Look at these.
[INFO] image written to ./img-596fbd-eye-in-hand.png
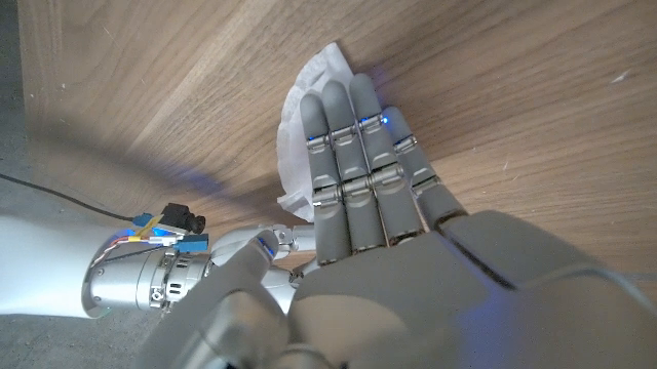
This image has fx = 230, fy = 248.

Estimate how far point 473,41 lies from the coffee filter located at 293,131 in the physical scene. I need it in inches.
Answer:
4.4 inches.
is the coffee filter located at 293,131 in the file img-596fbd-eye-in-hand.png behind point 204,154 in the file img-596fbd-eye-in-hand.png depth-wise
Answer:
No.
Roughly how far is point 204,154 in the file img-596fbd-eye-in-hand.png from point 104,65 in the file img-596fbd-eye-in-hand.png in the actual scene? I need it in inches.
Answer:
3.7 inches.
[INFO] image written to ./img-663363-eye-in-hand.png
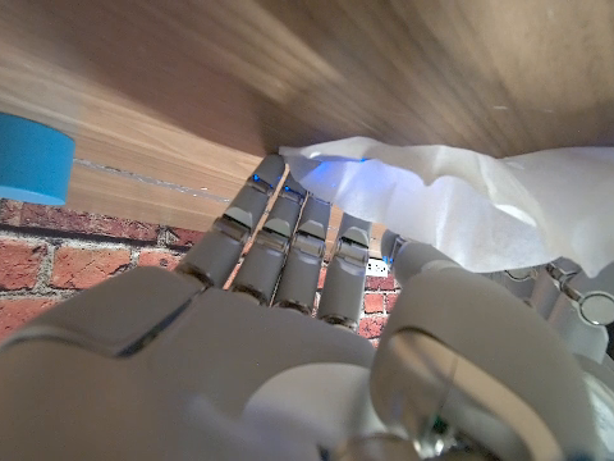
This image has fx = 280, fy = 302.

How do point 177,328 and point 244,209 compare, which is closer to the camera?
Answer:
Point 177,328.
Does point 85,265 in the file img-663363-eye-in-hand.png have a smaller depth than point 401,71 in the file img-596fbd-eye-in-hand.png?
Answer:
No.
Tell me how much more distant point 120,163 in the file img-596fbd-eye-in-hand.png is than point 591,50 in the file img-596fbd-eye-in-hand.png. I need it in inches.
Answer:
8.3 inches.
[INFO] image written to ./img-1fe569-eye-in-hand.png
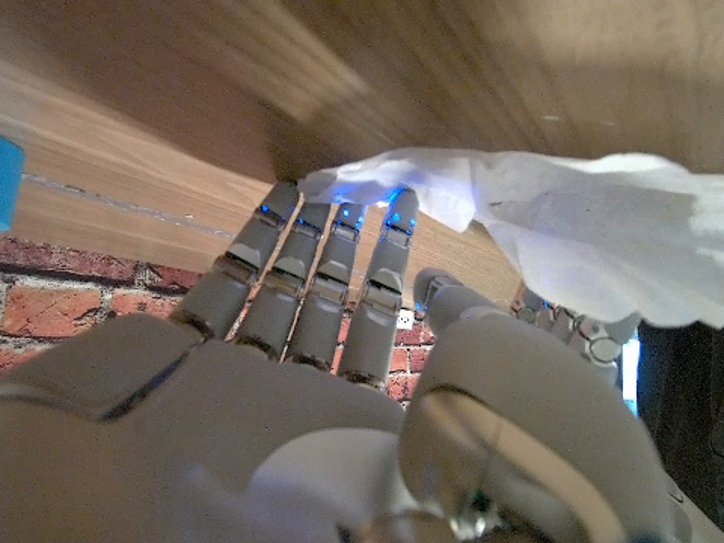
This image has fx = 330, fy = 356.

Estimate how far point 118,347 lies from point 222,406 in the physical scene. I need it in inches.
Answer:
0.9 inches.
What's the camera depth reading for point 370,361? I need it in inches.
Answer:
4.1 inches.
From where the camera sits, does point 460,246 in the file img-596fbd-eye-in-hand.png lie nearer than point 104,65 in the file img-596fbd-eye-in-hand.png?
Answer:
Yes.
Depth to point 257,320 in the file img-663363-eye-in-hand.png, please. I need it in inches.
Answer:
2.7 inches.
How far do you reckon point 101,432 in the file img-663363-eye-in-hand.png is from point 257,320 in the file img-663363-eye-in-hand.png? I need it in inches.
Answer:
1.3 inches.
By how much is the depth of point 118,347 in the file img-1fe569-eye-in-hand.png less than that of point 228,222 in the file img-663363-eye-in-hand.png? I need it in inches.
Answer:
2.1 inches.
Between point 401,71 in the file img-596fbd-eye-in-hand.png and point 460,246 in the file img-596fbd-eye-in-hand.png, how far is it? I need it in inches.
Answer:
3.9 inches.
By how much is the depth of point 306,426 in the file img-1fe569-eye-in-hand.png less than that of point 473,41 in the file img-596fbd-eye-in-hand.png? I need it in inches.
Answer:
1.9 inches.
